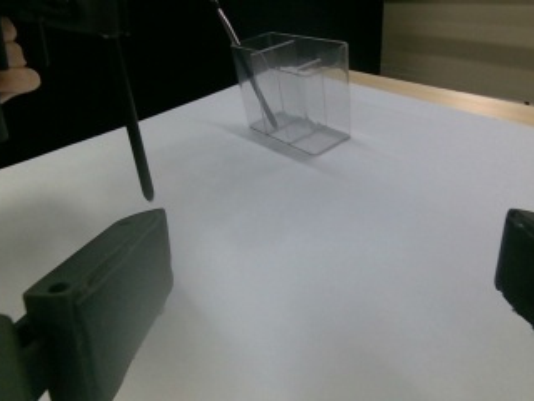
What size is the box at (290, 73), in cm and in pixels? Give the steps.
Actual size ≈ 13.0 cm
Edge pixels: (289, 33), (293, 147)
Size in pixels = sqrt((293 - 289)^2 + (147 - 33)^2) = 114 px
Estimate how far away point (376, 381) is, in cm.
18.5
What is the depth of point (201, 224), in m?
0.310
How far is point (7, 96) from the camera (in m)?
0.248
